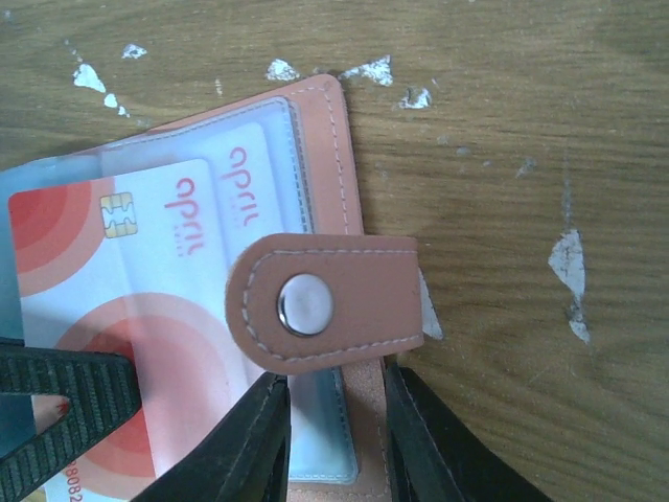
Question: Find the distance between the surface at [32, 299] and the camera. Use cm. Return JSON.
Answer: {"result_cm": 11}

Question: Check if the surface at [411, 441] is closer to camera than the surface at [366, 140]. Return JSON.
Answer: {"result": true}

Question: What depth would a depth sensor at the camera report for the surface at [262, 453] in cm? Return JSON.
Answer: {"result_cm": 7}

